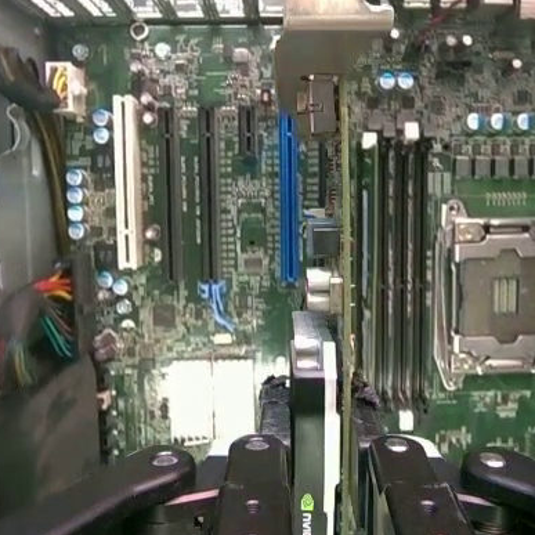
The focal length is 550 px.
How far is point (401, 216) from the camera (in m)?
0.285
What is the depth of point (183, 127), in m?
0.281
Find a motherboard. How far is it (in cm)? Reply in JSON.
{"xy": [499, 149], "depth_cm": 28.7}
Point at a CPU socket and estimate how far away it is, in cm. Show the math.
Pixel: (505, 270)
Opposite edges: (504, 219), (504, 372)
Span in pixels = 372 - 219 = 153 px
Physical span ≈ 8.3 cm
Distance = focal length × physical span / span in pixels = 550 × 8.3 / 153 = 29.8 cm
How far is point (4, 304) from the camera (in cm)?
22.5
